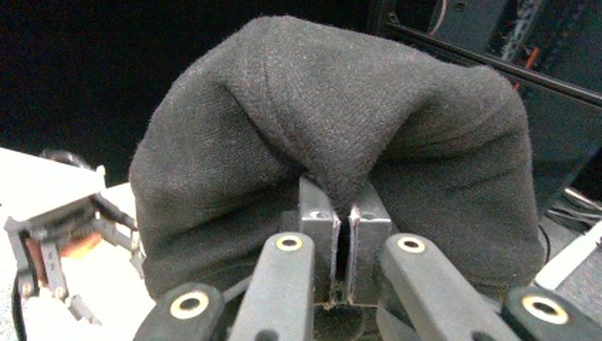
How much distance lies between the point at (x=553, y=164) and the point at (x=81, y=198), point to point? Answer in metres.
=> approx. 1.71 m
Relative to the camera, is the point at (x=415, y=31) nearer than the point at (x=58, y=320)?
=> no
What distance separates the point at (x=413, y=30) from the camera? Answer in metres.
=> approx. 1.24 m
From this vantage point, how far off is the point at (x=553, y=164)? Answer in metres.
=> approx. 1.36 m
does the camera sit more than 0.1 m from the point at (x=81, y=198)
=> yes
